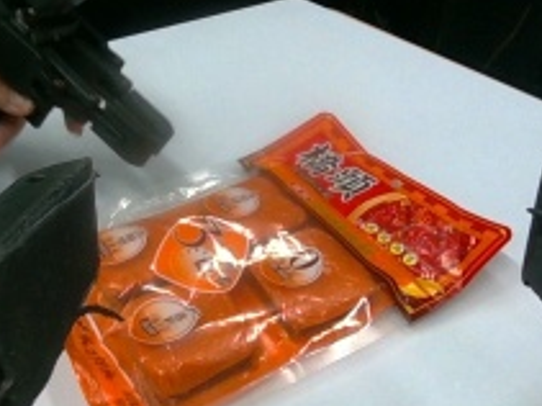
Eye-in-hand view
> Quick one: depth of the packet at pixel (253, 273)?
320 millimeters
> distance from camera to the spot at (263, 325)?
296 millimeters
> Depth comparison between the spot at (39, 358) and the spot at (260, 384): which is farther?
The spot at (260, 384)
> What's the depth to the spot at (178, 345)?
282 millimeters
> the depth at the spot at (6, 68)?
313 millimeters
